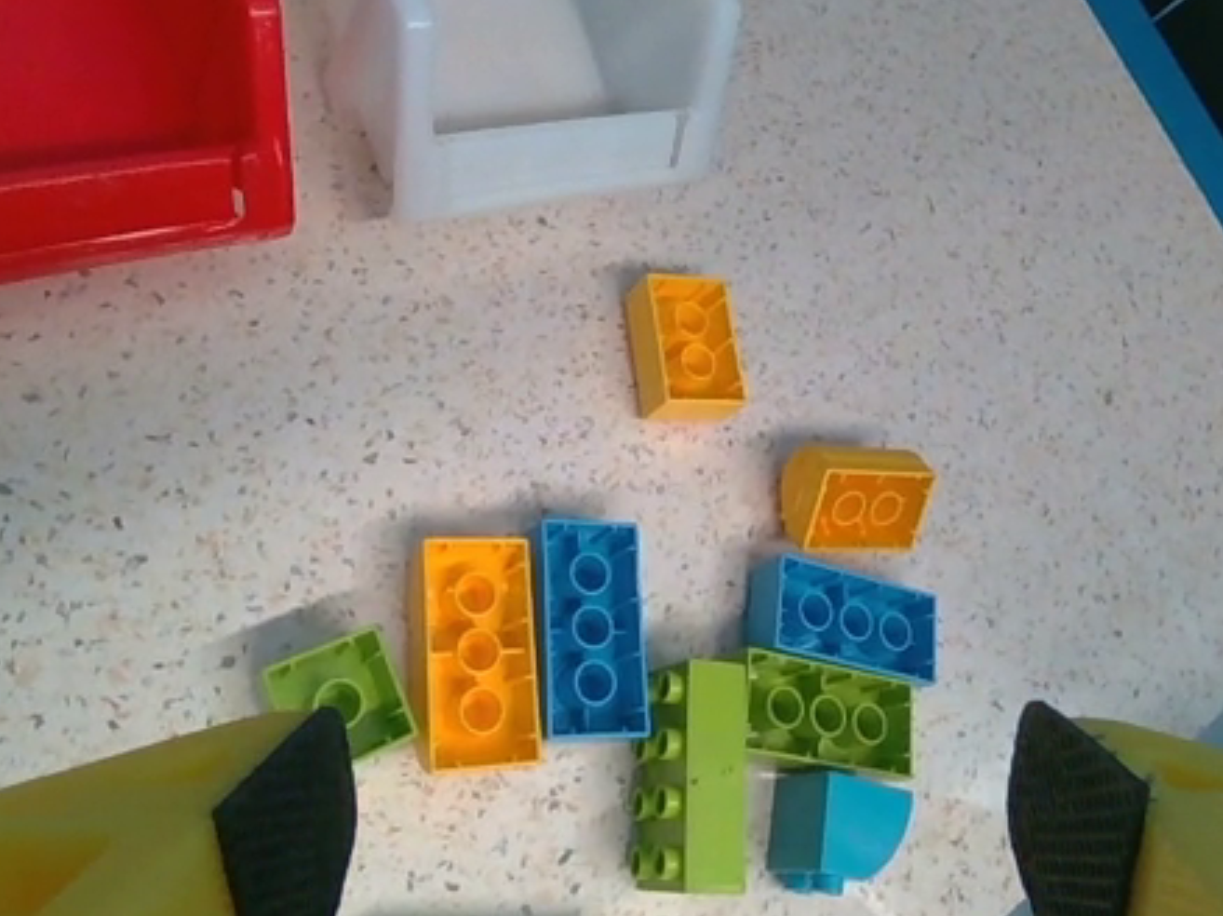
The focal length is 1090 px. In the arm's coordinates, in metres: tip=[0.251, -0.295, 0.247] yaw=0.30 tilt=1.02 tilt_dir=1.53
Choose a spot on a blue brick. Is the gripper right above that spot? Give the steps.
Blue brick: at (811, 610)
Spot straight below the gripper: (261, 853)
Error right in the image: about 0.161 m
Error up in the image: about 0.079 m
Image right, in the arm's axes = (cos(yaw), sin(yaw)) = (cos(0.30), sin(0.30)) = (0.955, 0.296)
Image up, in the arm's axes = (-sin(yaw), cos(yaw)) = (-0.296, 0.955)
Move = error right * image right + error up * image up = 0.161 * (0.955, 0.296) + 0.079 * (-0.296, 0.955) = (0.130, 0.123) m
Goal = tip + move = (0.251, -0.295) + (0.130, 0.123) = (0.381, -0.172) m
Length of the move = sqrt(0.130^2 + 0.123^2) = 0.179 m
Lined up (within 0.02 m)? 0.179 >= 0.02, so no
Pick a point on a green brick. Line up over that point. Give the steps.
Green brick: at (344, 674)
Spot straight below the gripper: (261, 853)
Error right in the image: about 0.013 m
Error up in the image: about 0.044 m
Image right, in the arm's axes = (cos(yaw), sin(yaw)) = (cos(0.30), sin(0.30)) = (0.955, 0.296)
Image up, in the arm's axes = (-sin(yaw), cos(yaw)) = (-0.296, 0.955)
Move = error right * image right + error up * image up = 0.013 * (0.955, 0.296) + 0.044 * (-0.296, 0.955) = (-0.001, 0.046) m
Goal = tip + move = (0.251, -0.295) + (-0.001, 0.046) = (0.250, -0.249) m
Length of the move = sqrt((-0.001)^2 + 0.046^2) = 0.046 m
Lined up already (within 0.02 m)? 0.046 >= 0.02, so no
